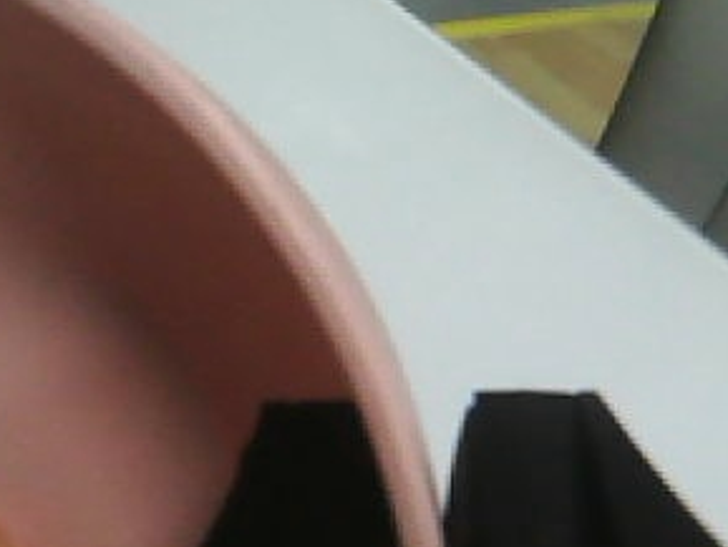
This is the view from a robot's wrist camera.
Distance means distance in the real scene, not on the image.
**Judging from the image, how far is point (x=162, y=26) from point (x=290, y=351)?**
54.2 cm

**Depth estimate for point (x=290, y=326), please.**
12.9 cm

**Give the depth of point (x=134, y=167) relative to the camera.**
13.2 cm

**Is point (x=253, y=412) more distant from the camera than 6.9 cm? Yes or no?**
yes

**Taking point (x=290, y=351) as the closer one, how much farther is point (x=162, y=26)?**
51.5 cm

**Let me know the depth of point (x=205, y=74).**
62.4 cm

